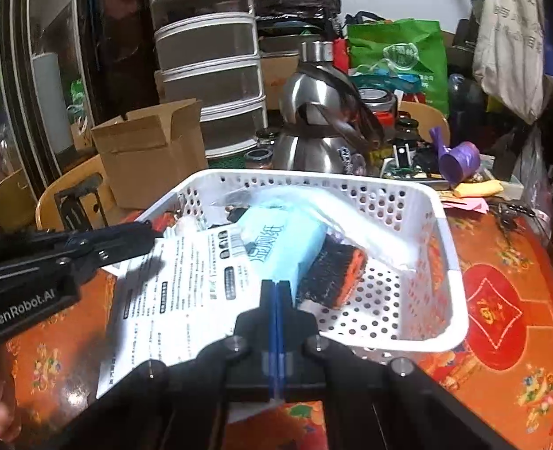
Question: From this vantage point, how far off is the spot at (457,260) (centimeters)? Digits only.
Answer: 17.5

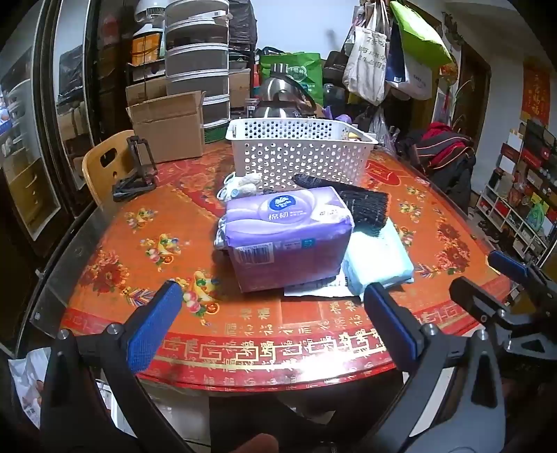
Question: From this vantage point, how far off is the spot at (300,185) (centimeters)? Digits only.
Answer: 36.1

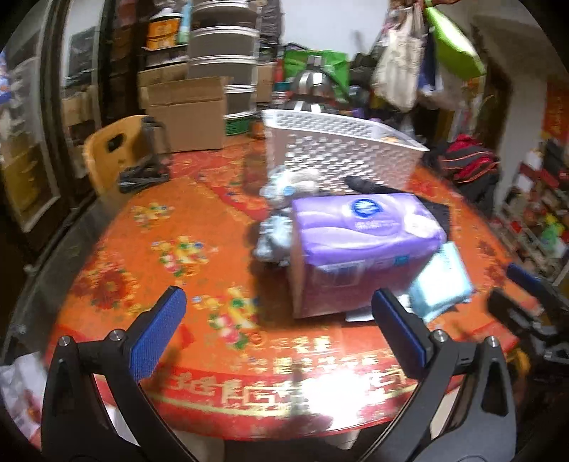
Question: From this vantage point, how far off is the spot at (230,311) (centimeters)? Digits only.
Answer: 19.9

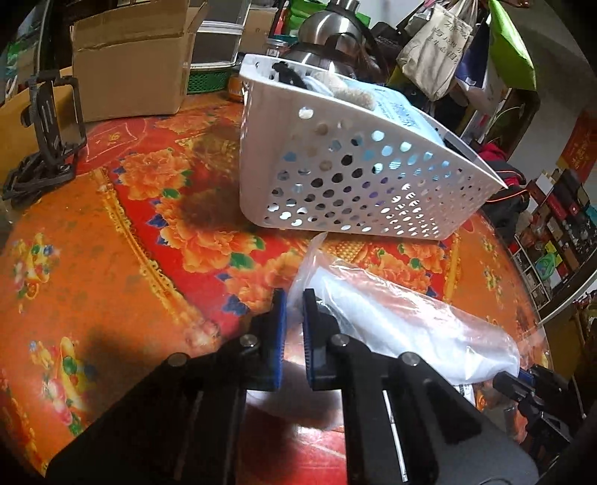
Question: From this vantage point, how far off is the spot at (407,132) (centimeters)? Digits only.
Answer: 11.9

